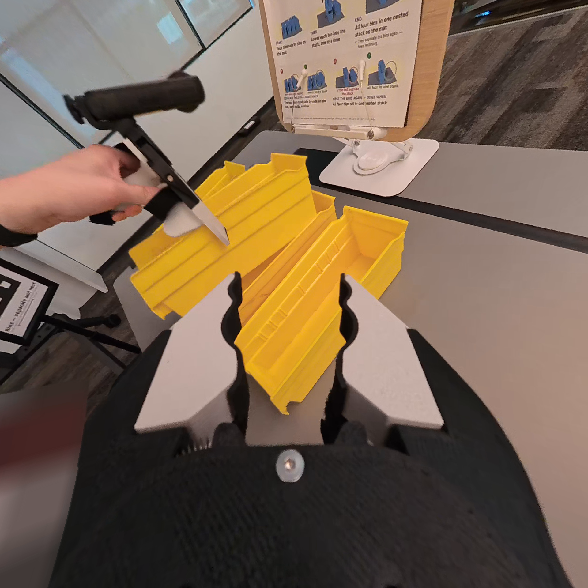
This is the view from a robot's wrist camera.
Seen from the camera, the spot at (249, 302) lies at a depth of 39.7 centimeters.
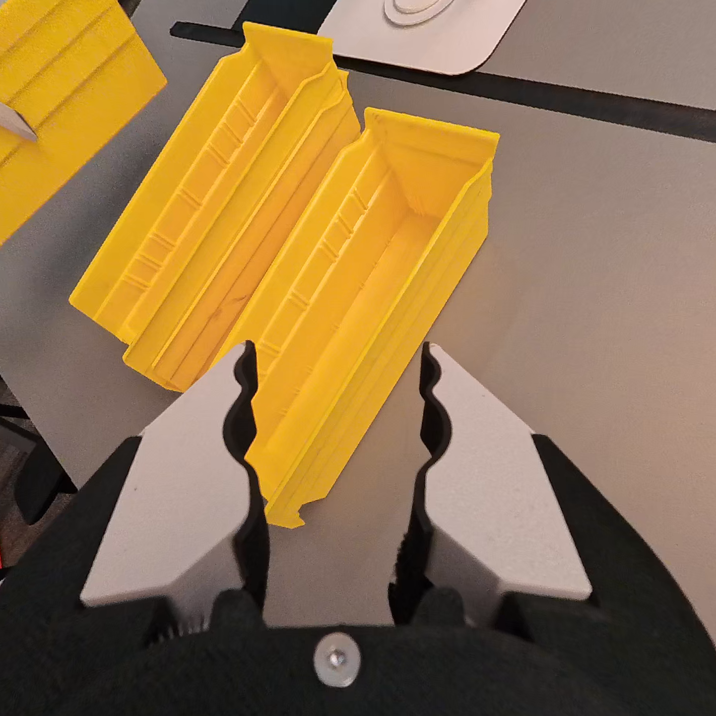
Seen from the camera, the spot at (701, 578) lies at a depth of 24.1 centimeters.
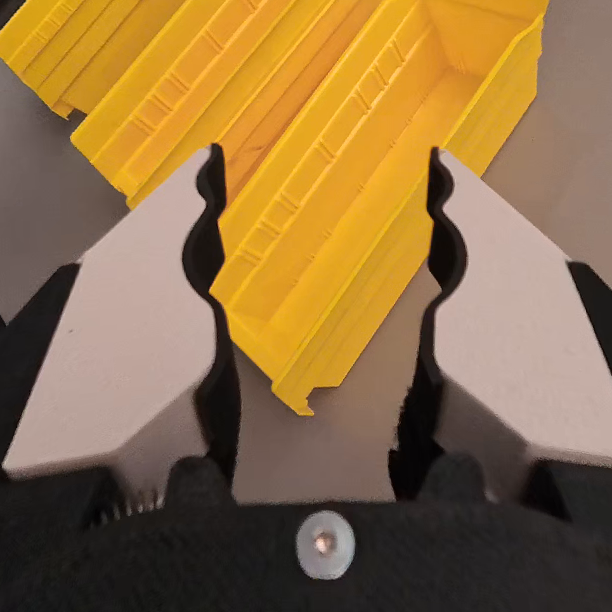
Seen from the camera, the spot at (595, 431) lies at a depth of 6.8 centimeters.
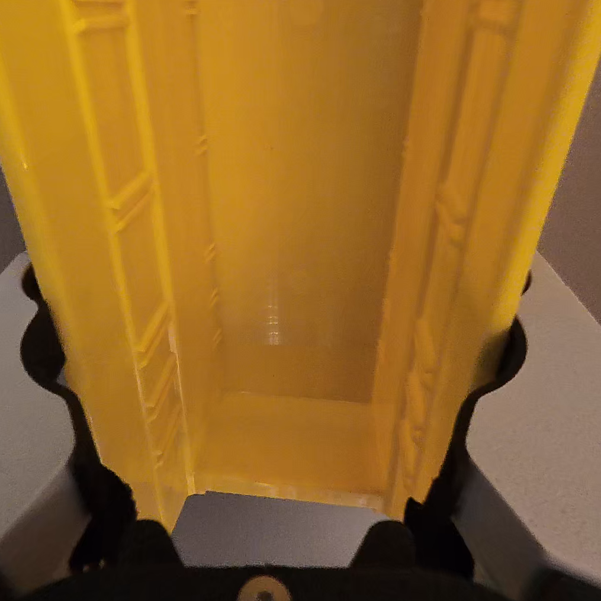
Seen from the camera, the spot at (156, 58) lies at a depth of 13.1 centimeters.
